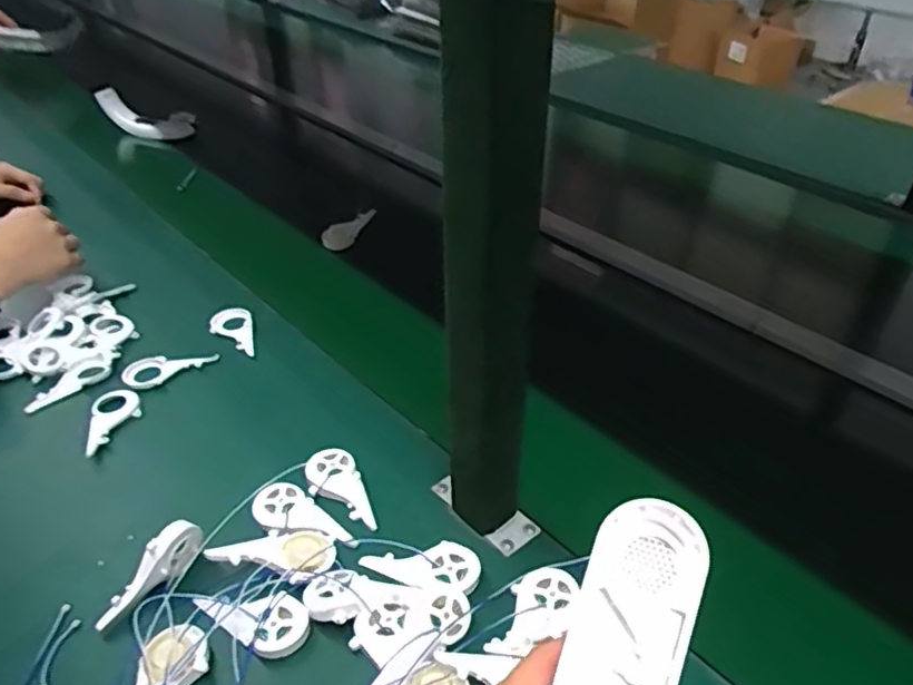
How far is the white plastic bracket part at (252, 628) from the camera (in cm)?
48.6
